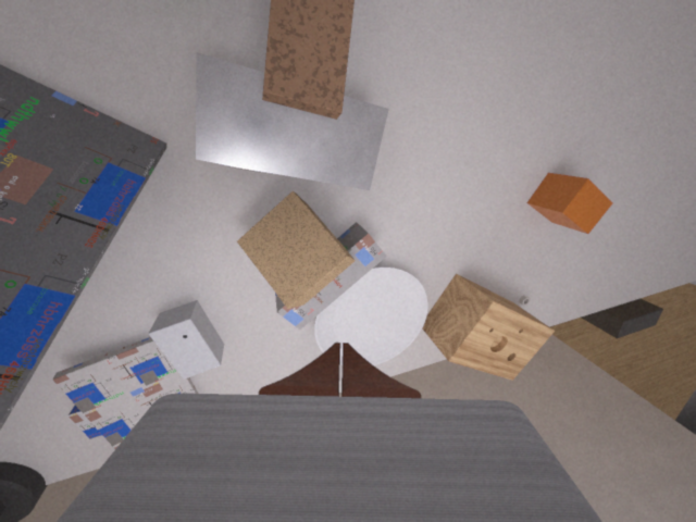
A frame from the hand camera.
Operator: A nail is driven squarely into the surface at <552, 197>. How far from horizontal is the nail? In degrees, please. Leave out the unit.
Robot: 0
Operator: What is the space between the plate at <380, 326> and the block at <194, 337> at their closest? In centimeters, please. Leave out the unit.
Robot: 10.1
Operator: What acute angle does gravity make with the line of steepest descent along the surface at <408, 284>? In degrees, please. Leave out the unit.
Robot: 67
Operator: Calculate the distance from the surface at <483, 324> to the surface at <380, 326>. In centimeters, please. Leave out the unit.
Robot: 12.2
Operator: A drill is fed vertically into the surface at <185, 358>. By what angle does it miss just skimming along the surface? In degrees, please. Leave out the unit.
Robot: 90
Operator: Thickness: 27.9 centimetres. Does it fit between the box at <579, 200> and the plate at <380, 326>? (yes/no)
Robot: No
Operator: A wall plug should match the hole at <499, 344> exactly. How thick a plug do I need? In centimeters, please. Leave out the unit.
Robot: 2.4
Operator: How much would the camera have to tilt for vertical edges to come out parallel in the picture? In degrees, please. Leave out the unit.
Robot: 61
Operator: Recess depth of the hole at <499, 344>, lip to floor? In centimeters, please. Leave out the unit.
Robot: 0.8
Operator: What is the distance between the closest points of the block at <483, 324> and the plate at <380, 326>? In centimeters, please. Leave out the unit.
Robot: 0.6
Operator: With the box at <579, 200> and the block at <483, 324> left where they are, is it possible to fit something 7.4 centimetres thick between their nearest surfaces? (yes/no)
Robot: Yes
